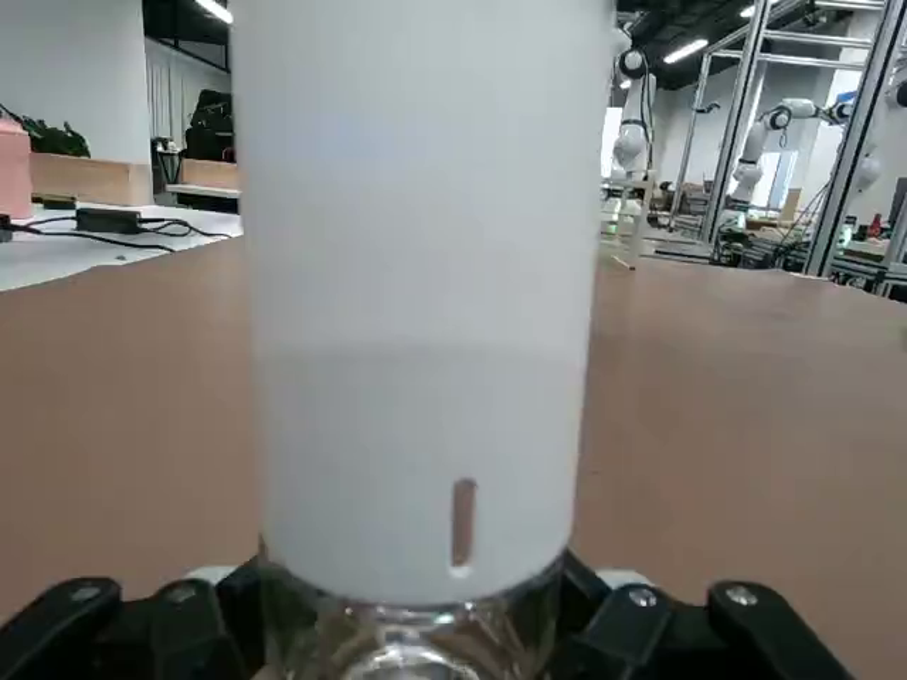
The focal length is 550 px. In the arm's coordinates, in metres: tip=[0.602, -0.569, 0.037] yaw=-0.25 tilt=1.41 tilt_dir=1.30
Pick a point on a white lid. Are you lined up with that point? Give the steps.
White lid: pixel (425, 284)
Where the gripper would land if lowered straight down: (416, 637)
Gap right in the picture ≈ -0.003 m
Gap up in the picture ≈ -0.057 m (measured in the arm's xy plane; from this camera angle, the point appears above the landing spot)
Picture right, in the arm's axes = (cos(yaw), sin(yaw)) = (cos(-0.25), sin(-0.25)) = (0.969, -0.247)
Picture up, in the arm's axes = (-sin(yaw), cos(yaw)) = (0.247, 0.969)
Move = gap right × picture right + gap up × picture up = -0.003 × (0.969, -0.247) + (-0.057) × (0.247, 0.969) = (-0.017, -0.054) m
Target = tip + move = (0.602, -0.569) + (-0.017, -0.054) = (0.585, -0.623) m
Distance to move = √((-0.017)² + (-0.054)²) = 0.057 m
Lined up (within 0.02 m)? 0.057 ≥ 0.02, so no
